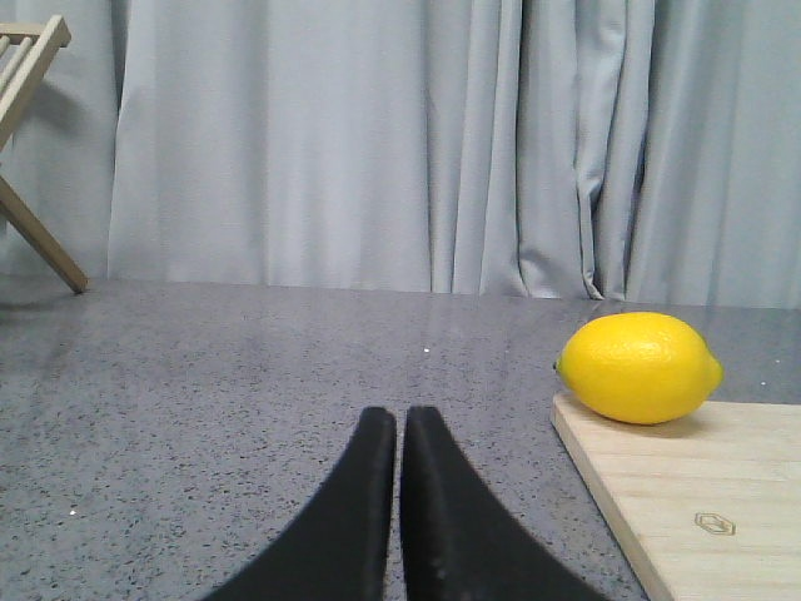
Which direction, left or right, aligns the end effector with the lemon?
Options: right | left
-> right
Along the gripper's pointing direction, how far is the fingertip plane from the lemon?
Options: 210 millimetres | 99 millimetres
-> 210 millimetres
